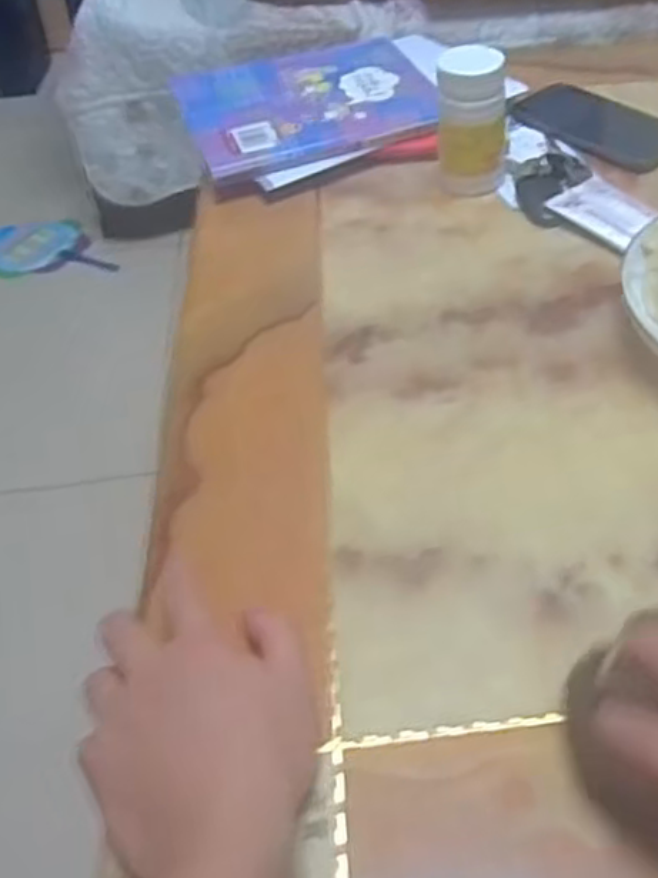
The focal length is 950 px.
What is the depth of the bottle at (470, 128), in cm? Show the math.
Edge pixels: (471, 45), (470, 195)
True span ~ 11.5 cm
Apparent span = sqrt((471 - 470)**2 + (195 - 45)**2) = 150 px
Distance from the camera = focal length * true span / apparent span = 950 * 11.5 / 150 = 72.8 cm
